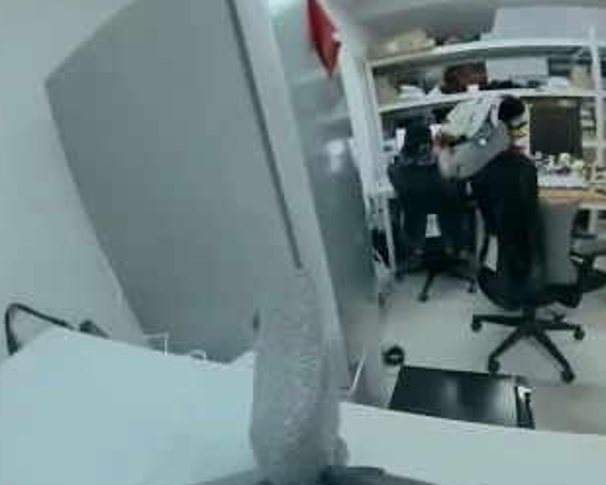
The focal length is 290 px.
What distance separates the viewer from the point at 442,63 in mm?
2683

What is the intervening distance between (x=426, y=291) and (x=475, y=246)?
0.56m

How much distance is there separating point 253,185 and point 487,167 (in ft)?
3.27

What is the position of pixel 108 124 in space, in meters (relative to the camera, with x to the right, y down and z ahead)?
(-0.370, -0.243, 0.527)

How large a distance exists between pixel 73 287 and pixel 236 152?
0.56 meters

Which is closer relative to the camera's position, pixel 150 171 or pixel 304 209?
pixel 304 209

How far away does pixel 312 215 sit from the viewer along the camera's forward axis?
0.45m

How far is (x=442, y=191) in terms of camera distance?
1.75m

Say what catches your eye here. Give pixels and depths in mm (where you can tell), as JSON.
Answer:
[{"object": "tall grey panel", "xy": [179, 195], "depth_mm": 528}, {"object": "thin grey textured cloth", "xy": [299, 409]}]

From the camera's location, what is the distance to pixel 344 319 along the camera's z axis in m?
0.53

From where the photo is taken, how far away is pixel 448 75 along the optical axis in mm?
2706

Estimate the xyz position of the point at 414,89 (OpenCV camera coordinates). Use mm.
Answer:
(978, -1426, 2571)

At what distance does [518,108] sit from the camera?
92.8 cm

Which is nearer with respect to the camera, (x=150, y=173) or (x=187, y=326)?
(x=150, y=173)

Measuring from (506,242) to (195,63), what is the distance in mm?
1227

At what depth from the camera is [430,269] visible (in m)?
2.27

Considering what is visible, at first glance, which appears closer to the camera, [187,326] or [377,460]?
[377,460]

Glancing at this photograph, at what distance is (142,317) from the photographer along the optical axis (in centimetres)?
67.9
